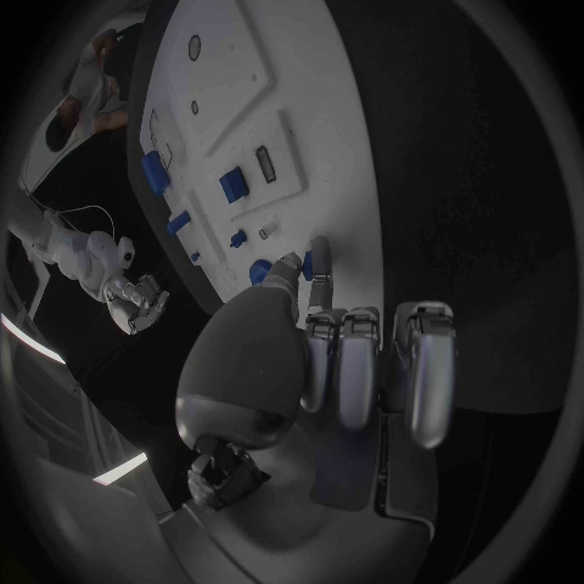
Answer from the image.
Check if the spot at [230, 190] is closer to camera than the spot at [391, 326]. yes
Check if the spot at [215, 202] is closer to camera than the spot at [321, 178]. no
Check if the spot at [411, 265] is closer to camera than the spot at [343, 269]. yes
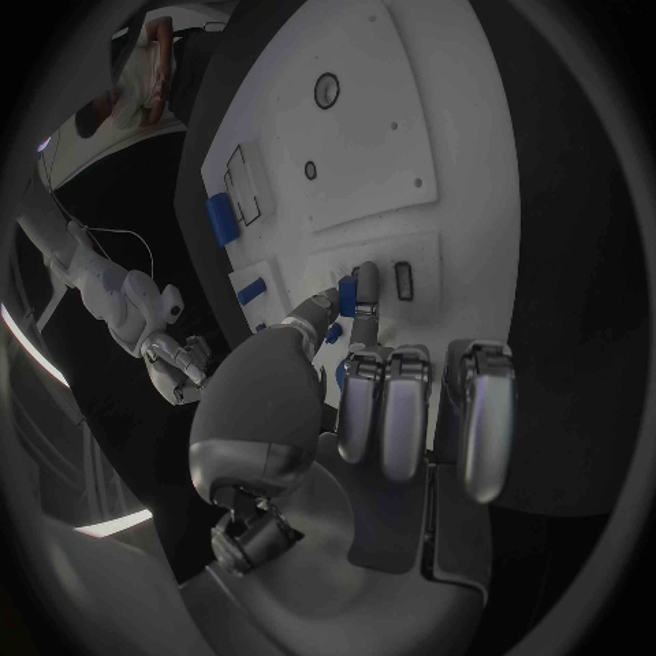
Check if the spot at [297, 133] is closer to camera than the spot at [442, 183]. no
Check if the spot at [431, 278] is closer to camera than the spot at [443, 148]. no
Check if the spot at [316, 186] is closer to camera than the spot at [480, 286]. no
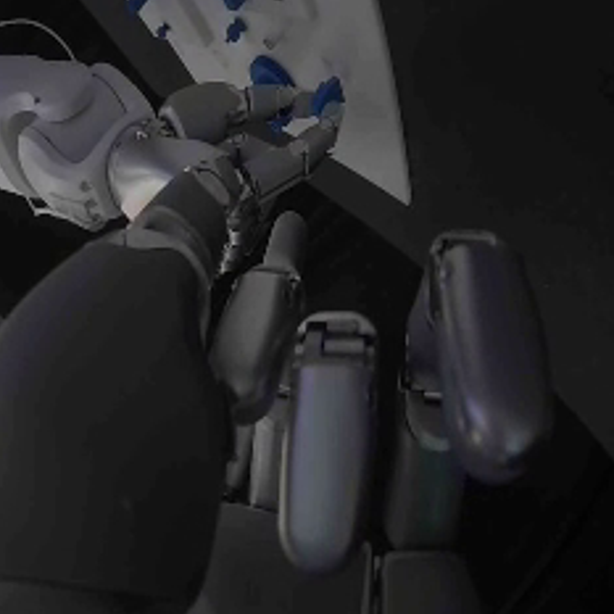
Check if the spot at [393, 154] is closer to camera than the spot at [357, 191]. yes
Check if the spot at [343, 54] is closer to camera than the spot at [462, 80]. no
Check if the spot at [483, 206] is closer to camera than the spot at [436, 22]. no
